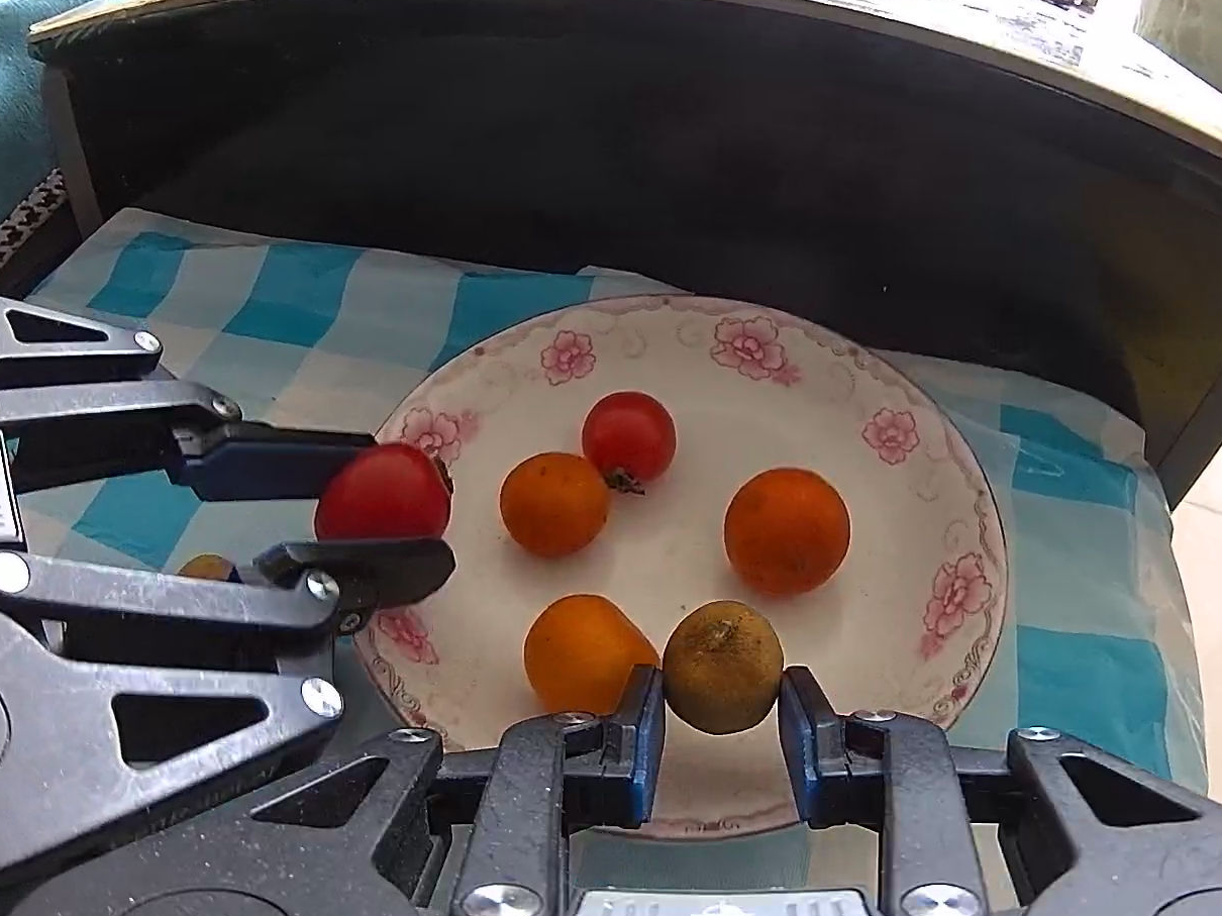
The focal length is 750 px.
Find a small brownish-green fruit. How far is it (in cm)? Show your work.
Pixel: (723, 665)
Edge pixels: (706, 733), (737, 601)
Apparent span = √((737 − 706)² + (733 − 601)²) = 136 px
Physical span ≈ 2.5 cm
Depth = focal length × physical span ÷ apparent span = 750 × 2.5 ÷ 136 = 13.8 cm
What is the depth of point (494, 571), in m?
0.202
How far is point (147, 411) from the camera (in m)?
0.113
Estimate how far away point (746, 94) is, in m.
0.216
